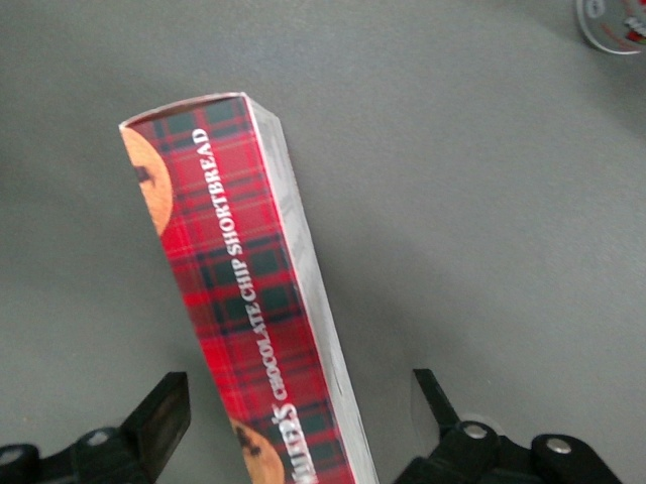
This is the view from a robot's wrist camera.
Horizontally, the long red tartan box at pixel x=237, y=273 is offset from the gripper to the left.
